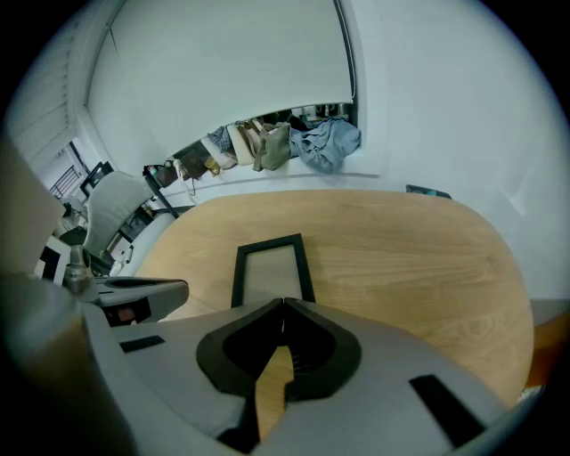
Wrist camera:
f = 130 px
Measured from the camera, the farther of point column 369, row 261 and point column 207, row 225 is point column 207, row 225.
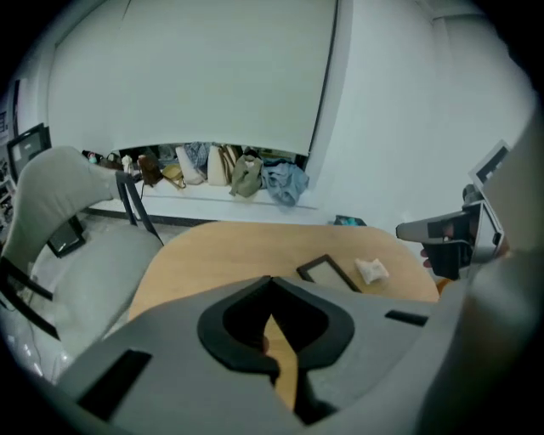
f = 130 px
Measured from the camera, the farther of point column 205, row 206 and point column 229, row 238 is point column 205, row 206.
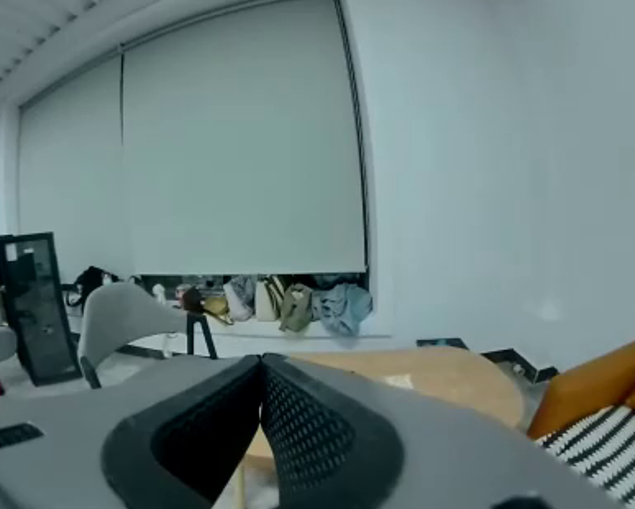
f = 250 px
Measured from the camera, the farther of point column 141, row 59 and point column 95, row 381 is point column 141, row 59.
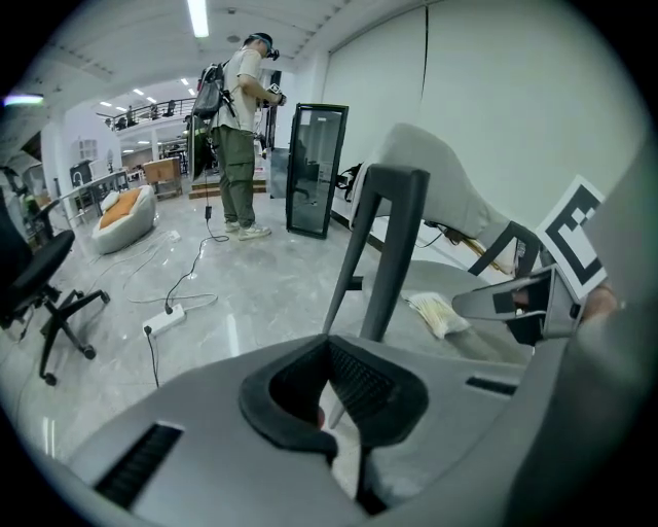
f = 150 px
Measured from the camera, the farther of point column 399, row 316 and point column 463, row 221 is point column 463, row 221.
